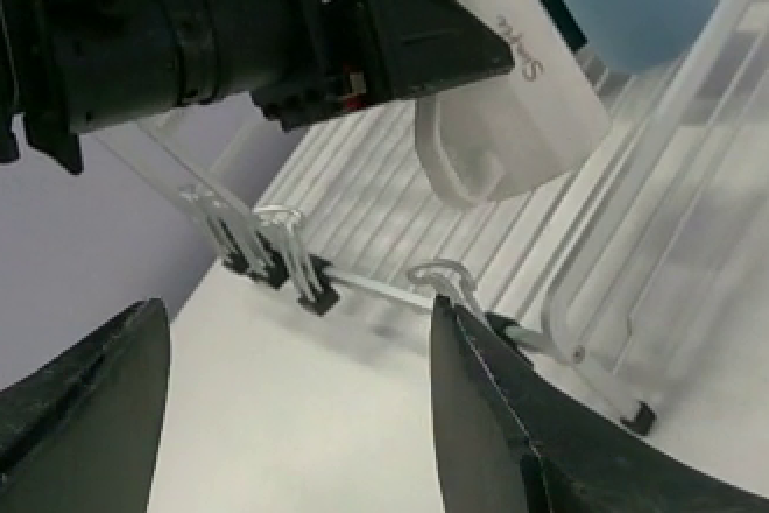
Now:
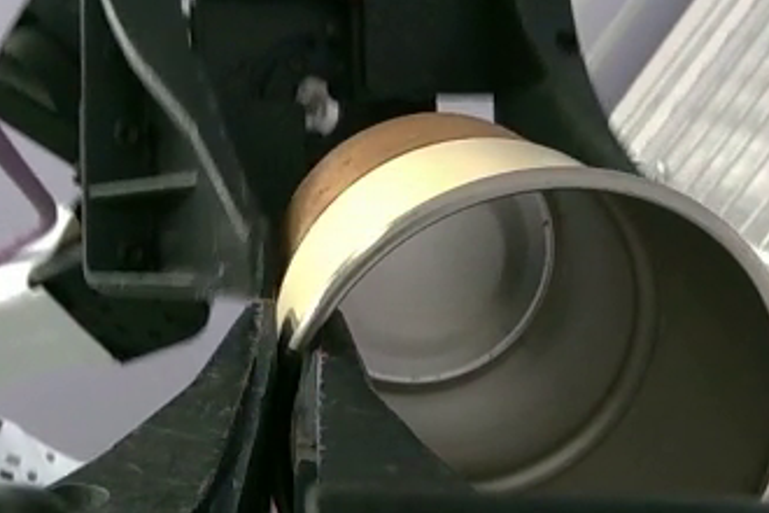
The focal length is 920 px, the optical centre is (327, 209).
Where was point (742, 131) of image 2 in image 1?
[368, 203]
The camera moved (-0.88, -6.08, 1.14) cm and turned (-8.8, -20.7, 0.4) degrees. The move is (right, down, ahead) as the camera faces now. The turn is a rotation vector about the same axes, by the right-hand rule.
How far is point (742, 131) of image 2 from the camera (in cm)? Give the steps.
Same point in image 1: (368, 203)
Lens distortion: small
With the camera's turn undone = (368, 203) rotated by (8.8, 20.7, -0.4) degrees = (726, 50)
Parallax in y = 50 - 131 = -81 px
Pixels from centre = 50 - 209 = -159 px
Depth = (focal length * move down - pixels from centre * move ahead) / parallax = (920 * (-6.08) - (-159) * 1.14) / (-81) = (-5593.6 - (-181.26)) / (-81) = -5412.34 / (-81) = 66.8 cm
